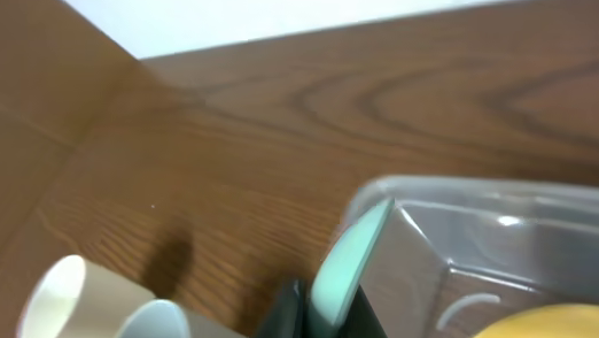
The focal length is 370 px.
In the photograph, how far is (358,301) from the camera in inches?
3.13

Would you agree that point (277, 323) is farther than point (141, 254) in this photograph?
No

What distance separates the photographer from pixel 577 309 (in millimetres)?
124

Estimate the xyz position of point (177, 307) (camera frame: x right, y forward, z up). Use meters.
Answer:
(-0.070, 0.217, -0.080)

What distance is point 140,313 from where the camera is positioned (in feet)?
0.759

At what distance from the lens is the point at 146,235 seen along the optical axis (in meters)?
0.426

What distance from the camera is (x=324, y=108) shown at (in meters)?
0.355

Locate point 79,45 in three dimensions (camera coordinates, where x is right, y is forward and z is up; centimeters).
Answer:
(-39.5, 68.8, 22.2)

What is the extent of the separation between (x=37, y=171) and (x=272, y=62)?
50.4 centimetres

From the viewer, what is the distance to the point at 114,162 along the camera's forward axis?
0.570 metres

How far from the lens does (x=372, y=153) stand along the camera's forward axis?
0.969 ft

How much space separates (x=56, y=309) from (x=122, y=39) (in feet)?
1.752

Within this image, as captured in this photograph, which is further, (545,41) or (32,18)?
(32,18)

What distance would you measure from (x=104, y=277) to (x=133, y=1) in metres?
0.423

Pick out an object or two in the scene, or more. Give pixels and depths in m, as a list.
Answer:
- utensil (347, 259): 0.082 m

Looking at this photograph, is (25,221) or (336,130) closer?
(336,130)

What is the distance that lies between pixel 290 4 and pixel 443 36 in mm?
176

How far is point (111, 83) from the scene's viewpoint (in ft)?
2.399
